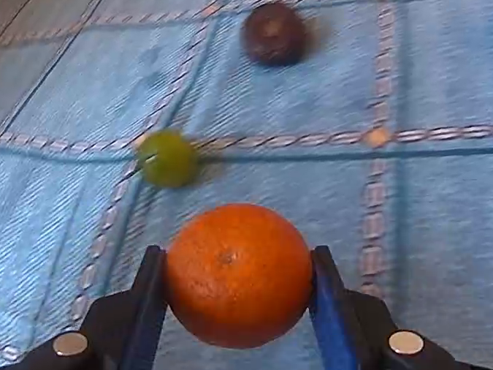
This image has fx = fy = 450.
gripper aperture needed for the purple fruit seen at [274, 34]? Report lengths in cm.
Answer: Around 3.8 centimeters, I'd say.
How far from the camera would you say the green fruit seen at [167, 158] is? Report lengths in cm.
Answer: It's about 21.0 centimeters away.
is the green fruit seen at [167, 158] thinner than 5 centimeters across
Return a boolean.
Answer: true
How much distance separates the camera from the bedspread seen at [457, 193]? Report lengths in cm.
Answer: Roughly 17.2 centimeters.
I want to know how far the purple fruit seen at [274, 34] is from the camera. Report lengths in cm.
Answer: Close to 25.1 centimeters.
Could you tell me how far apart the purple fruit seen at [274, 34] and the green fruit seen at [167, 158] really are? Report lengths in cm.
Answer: Just about 9.7 centimeters.
